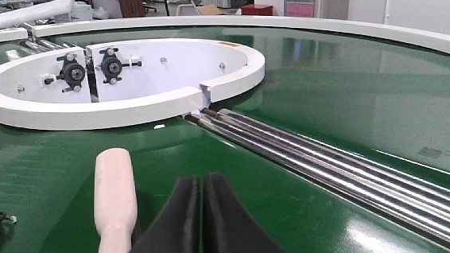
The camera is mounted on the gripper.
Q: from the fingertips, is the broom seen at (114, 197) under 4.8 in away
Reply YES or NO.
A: NO
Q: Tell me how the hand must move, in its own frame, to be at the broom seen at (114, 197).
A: left 2.9 in; down 5.3 in; forward 7.9 in
